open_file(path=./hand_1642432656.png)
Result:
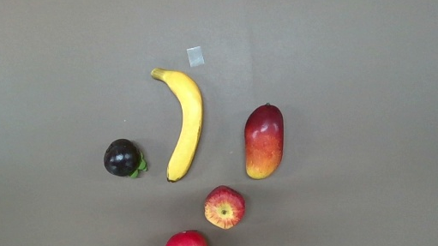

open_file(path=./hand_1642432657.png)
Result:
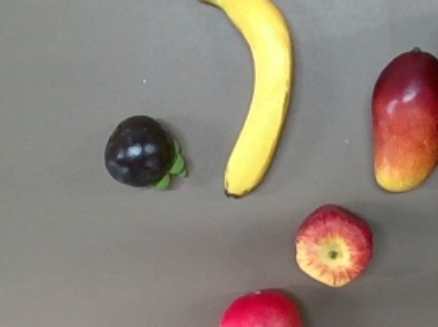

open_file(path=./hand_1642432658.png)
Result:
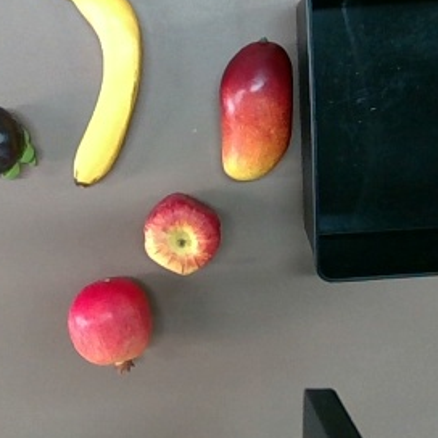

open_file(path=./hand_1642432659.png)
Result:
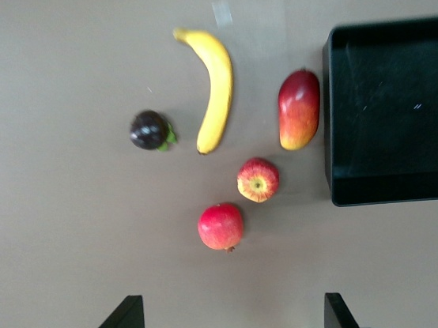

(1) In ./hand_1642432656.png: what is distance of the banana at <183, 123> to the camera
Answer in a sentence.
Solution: The banana at <183, 123> sits 21.5 in from the camera.
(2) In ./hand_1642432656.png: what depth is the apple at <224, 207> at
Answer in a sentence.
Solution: The distance between the camera and the apple at <224, 207> comes out to 21.3 in.
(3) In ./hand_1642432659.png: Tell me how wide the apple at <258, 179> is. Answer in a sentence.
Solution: To grasp the apple at <258, 179>, the gripper must open about 2.6 in.
